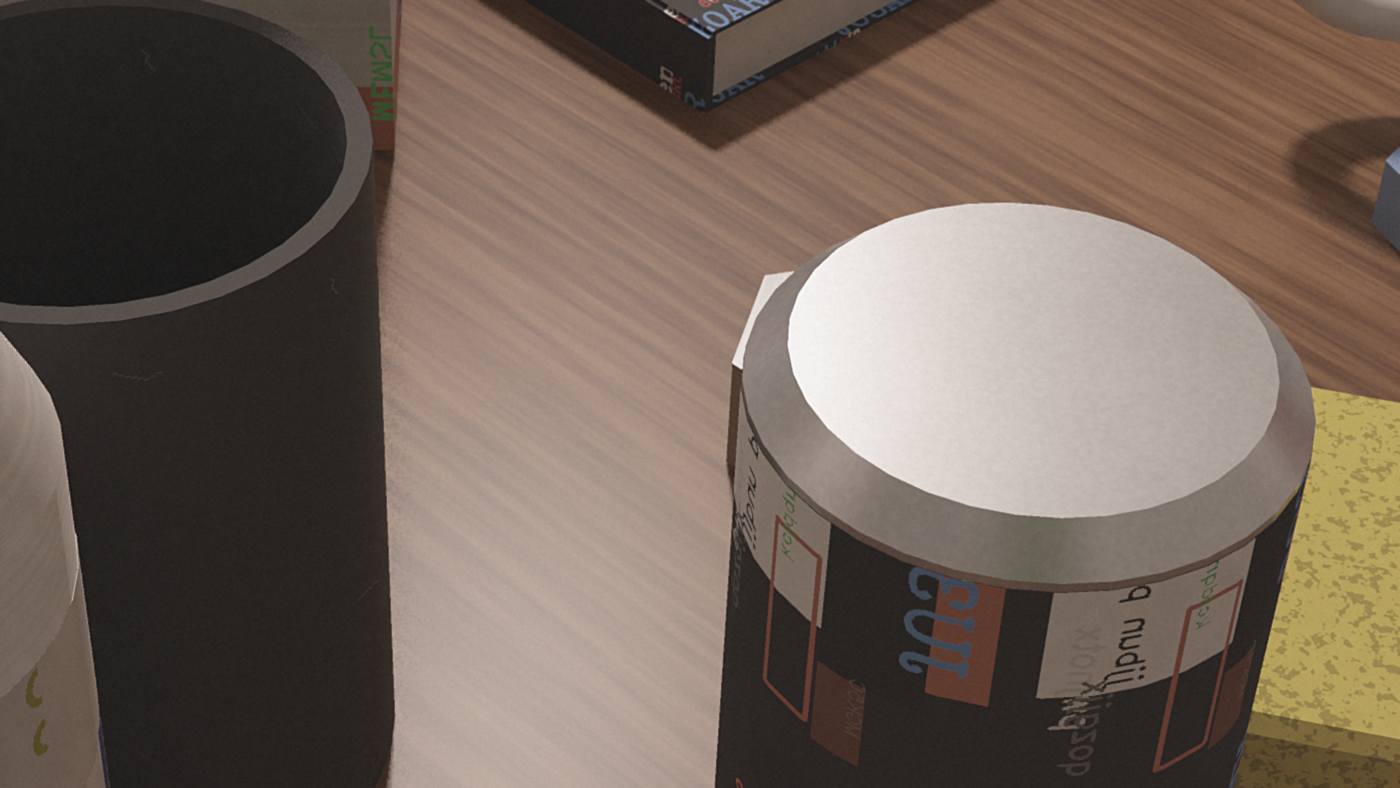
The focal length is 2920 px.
depth reading for the spot at [967, 490]:
10.0 in
farther from lens, the spot at [1170, 610] or the spot at [821, 152]:
the spot at [821, 152]
camera-to-spot at [947, 695] distance:
10.3 in
closest between the spot at [785, 611] and the spot at [1397, 566]:
the spot at [785, 611]
the spot at [728, 777] distance to camera:
11.6 in
true distance the spot at [821, 152] to the spot at [728, 777]:
9.4 in
the spot at [947, 695]–the spot at [785, 611] distance:
0.7 in
